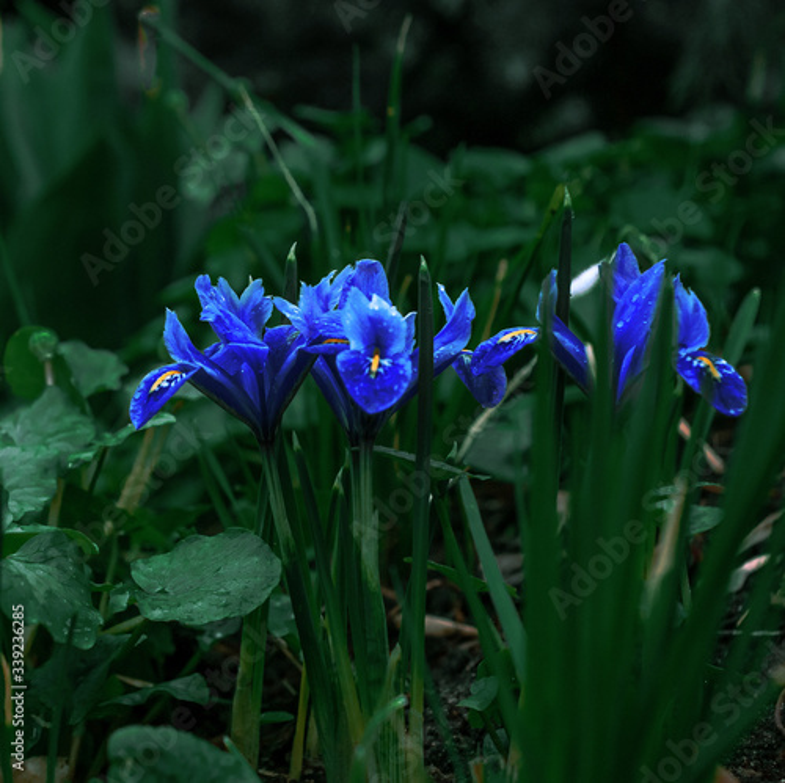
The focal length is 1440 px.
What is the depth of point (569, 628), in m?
0.397
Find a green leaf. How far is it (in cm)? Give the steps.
Pixel: (206, 578)
Edges: (135, 593), (280, 562)
Size in pixels = sqrt((280 - 135)^2 + (593 - 562)^2) = 148 px
True size ≈ 4.9 cm
Depth = focal length * true size / size in pixels = 1440 * 4.9 / 148 = 47.7 cm
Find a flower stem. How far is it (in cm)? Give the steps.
Pixel: (308, 631)
Edges: (264, 443), (343, 779)
Size in pixels = sqrt((343 - 264)^2 + (779 - 443)^2) = 345 px
True size ≈ 11.3 cm
Depth = focal length * true size / size in pixels = 1440 * 11.3 / 345 = 47.2 cm
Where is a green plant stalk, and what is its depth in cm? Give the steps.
Pixel: (419, 510)
Edges: (419, 769), (424, 261)
Size in pixels = sqrt((424 - 419)^2 + (769 - 261)^2) = 508 px
True size ≈ 15.8 cm
Depth = focal length * true size / size in pixels = 1440 * 15.8 / 508 = 44.8 cm
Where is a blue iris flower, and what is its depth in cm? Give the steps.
Pixel: (639, 330)
Edges: (550, 283), (746, 389)
Size in pixels = sqrt((746 - 550)^2 + (389 - 283)^2) = 223 px
True size ≈ 7.2 cm
Depth = focal length * true size / size in pixels = 1440 * 7.2 / 223 = 46.5 cm
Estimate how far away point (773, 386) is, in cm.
38.9
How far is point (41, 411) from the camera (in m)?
0.570
